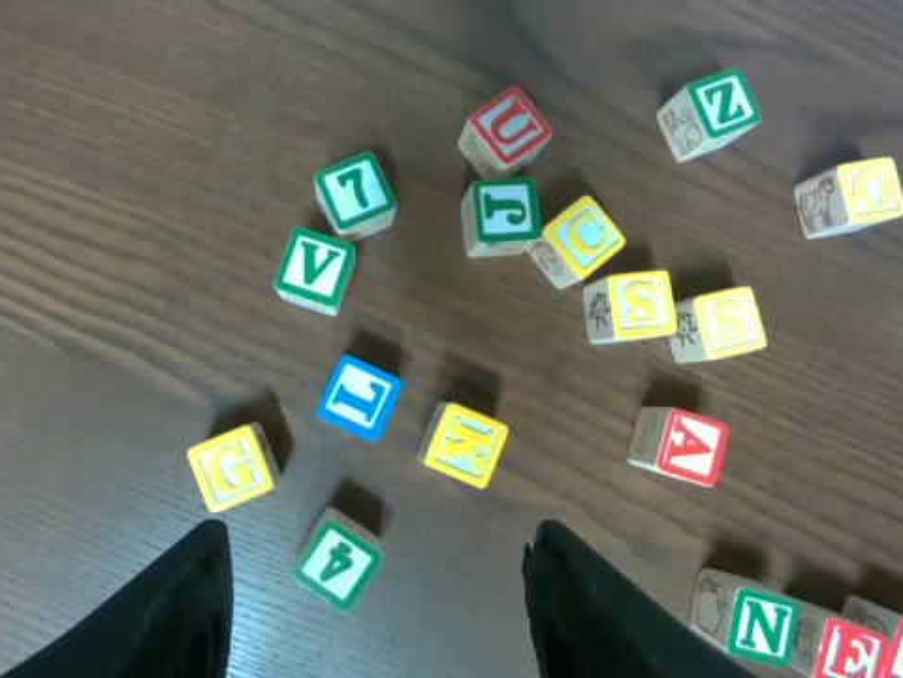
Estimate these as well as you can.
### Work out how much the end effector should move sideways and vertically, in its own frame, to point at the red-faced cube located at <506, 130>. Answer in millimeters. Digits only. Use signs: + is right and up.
[62, 34]

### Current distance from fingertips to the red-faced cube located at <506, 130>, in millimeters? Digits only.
240

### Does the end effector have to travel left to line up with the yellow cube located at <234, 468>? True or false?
true

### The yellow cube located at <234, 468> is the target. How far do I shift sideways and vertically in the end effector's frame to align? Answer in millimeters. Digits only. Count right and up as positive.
[-61, -95]

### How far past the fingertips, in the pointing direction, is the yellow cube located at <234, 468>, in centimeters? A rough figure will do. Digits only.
14

